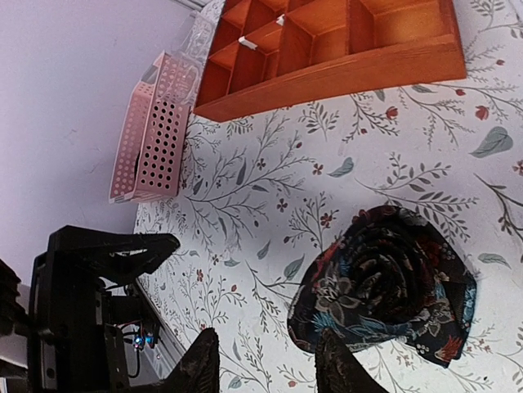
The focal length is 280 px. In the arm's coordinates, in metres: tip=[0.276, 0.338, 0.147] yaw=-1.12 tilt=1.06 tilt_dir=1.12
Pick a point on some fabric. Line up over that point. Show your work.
Fabric: pixel (391, 280)
Where the gripper would land: (338, 320)
Gap right in the picture ~ 0.002 m
Gap up in the picture ~ 0.016 m
Picture right, in the arm's axes = (cos(yaw), sin(yaw)) = (cos(-1.12), sin(-1.12)) = (0.436, -0.900)
Picture up, in the arm's axes = (-sin(yaw), cos(yaw)) = (0.900, 0.436)
Move = gap right * picture right + gap up * picture up = 0.002 * (0.436, -0.900) + 0.016 * (0.900, 0.436) = (0.015, 0.005) m
Target = tip + move = (0.276, 0.338) + (0.015, 0.005) = (0.291, 0.343) m
Length of the move = sqrt(0.015**2 + 0.005**2) = 0.016 m
Lined up to begin with (within 0.02 m)? 0.016 < 0.02, so yes
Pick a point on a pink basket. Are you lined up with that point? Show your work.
Pink basket: pixel (145, 173)
Where the gripper would land: (338, 320)
Gap right in the picture ~ -0.353 m
Gap up in the picture ~ 0.193 m
Picture right, in the arm's axes = (cos(yaw), sin(yaw)) = (cos(-1.12), sin(-1.12)) = (0.436, -0.900)
Picture up, in the arm's axes = (-sin(yaw), cos(yaw)) = (0.900, 0.436)
Move = gap right * picture right + gap up * picture up = -0.353 * (0.436, -0.900) + 0.193 * (0.900, 0.436) = (0.020, 0.402) m
Target = tip + move = (0.276, 0.338) + (0.020, 0.402) = (0.296, 0.740) m
Length of the move = sqrt(0.020**2 + 0.402**2) = 0.402 m
Lined up (within 0.02 m)? 0.402 >= 0.02, so no
